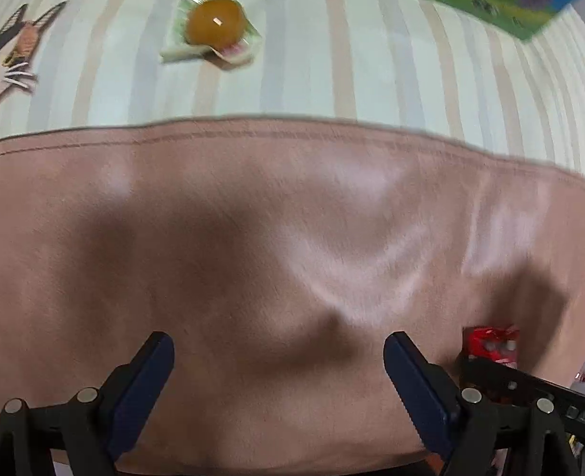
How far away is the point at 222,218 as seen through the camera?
144 mm

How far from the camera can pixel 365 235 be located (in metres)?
0.15

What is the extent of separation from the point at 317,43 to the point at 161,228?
0.14m

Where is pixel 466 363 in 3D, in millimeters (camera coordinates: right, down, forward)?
(118, 82, 158)

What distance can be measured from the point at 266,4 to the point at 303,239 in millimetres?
151

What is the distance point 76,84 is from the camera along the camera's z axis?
0.13 metres

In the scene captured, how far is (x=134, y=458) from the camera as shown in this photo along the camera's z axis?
0.14 metres

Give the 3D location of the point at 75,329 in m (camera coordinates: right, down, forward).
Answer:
(-0.129, 0.054, 0.133)

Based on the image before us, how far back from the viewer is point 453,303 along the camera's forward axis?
0.510ft

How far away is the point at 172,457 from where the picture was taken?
0.14 meters

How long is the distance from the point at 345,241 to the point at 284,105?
0.259 ft

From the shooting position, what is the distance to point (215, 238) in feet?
0.47

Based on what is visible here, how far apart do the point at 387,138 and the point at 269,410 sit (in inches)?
6.65

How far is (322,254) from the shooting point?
14.9 cm
